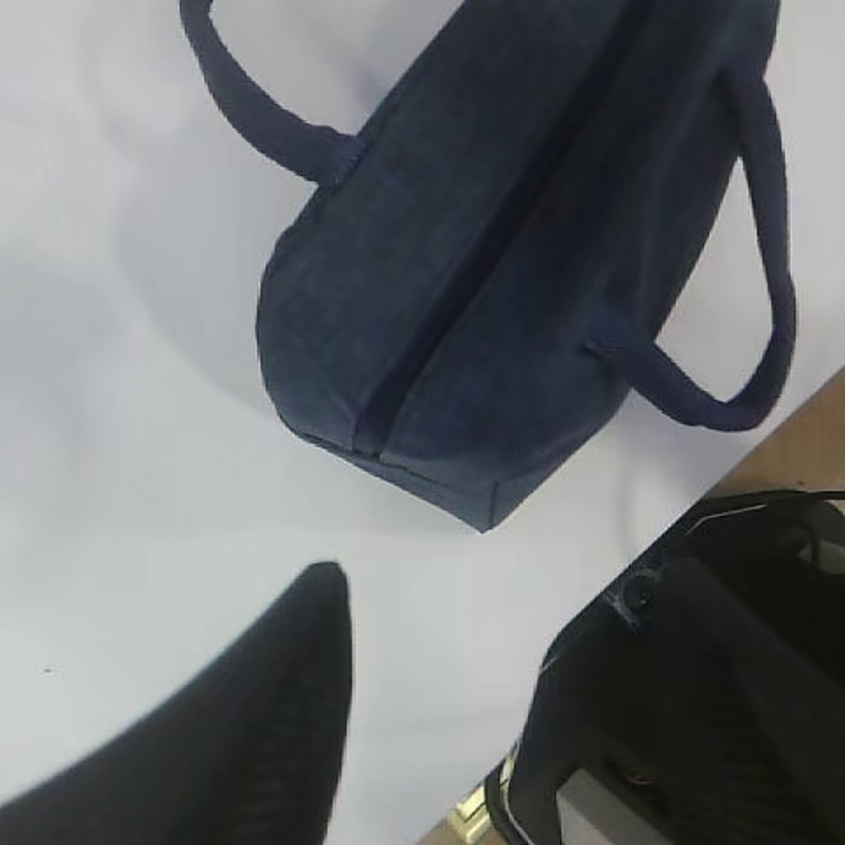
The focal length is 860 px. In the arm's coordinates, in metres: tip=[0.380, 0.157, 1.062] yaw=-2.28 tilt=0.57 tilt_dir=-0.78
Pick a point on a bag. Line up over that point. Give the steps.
Bag: at (504, 247)
Going straight down, the gripper lands at: (465, 592)
Error right in the picture ≈ 0.008 m
Error up in the picture ≈ 0.115 m
Picture right, in the arm's axes = (cos(yaw), sin(yaw)) = (cos(-2.28), sin(-2.28)) = (-0.651, -0.759)
Picture up, in the arm's axes = (-sin(yaw), cos(yaw)) = (0.759, -0.651)
Move = error right × picture right + error up × picture up = 0.008 × (-0.651, -0.759) + 0.115 × (0.759, -0.651) = (0.082, -0.081) m
New position = tip + move = (0.380, 0.157) + (0.082, -0.081) = (0.462, 0.076) m
Length of the move = √(0.082² + (-0.081)²) = 0.115 m
Already lined up (within 0.02 m)? 0.115 ≥ 0.02, so no
